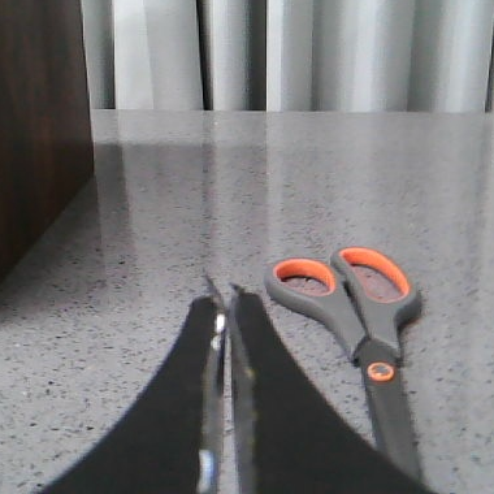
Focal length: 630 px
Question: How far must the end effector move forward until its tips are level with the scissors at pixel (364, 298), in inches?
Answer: ~7.1 in

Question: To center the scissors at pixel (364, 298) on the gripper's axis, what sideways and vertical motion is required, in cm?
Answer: Right by 7.2 cm and down by 10.5 cm

